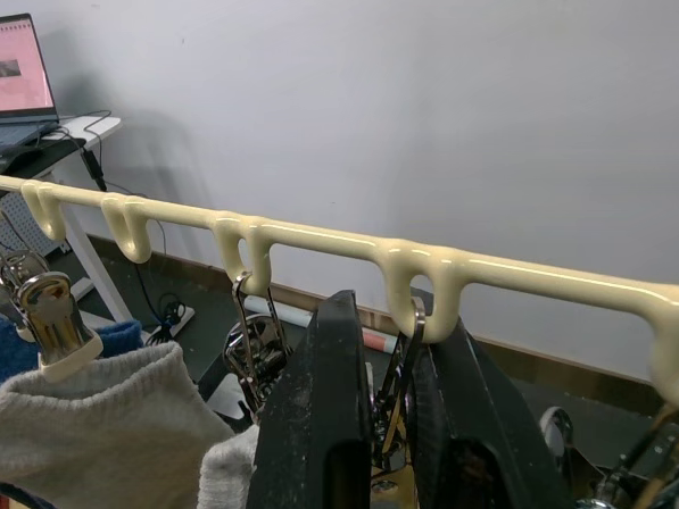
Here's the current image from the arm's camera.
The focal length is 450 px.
[request] camera to the surface at column 457, row 76 longer than camera to the surface at column 495, row 376? Yes or no?
[reply] Yes.
[request] Which one is more in the foreground, the surface at column 435, row 33 or the surface at column 661, row 24?
[reply] The surface at column 661, row 24.
[request] Which one is closer up, the surface at column 334, row 385 or the surface at column 79, row 119?
[reply] The surface at column 334, row 385.
[request] Can you tell how far the surface at column 257, row 248 is from the camera?
[reply] About 94 millimetres.
[request] what is distance between the surface at column 334, row 385 and the surface at column 435, row 33
[reply] About 788 millimetres.
